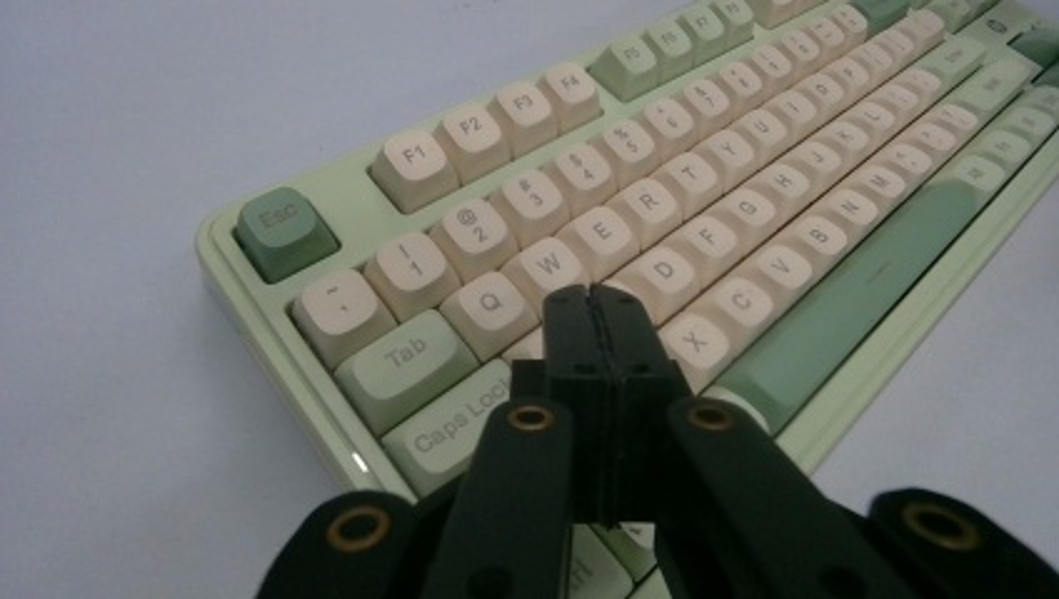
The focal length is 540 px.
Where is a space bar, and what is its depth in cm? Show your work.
Position in the image: (793, 358)
Opposite edges: (825, 278), (872, 325)
Size in pixels = √((872 - 825)² + (325 - 278)²) = 66 px
Real size ≈ 1.7 cm
Distance = focal length × real size / size in pixels = 540 × 1.7 / 66 = 13.9 cm
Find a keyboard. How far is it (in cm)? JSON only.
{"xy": [773, 165], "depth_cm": 17.0}
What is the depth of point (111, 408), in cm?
13.7
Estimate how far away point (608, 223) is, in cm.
14.7
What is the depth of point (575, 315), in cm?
9.0
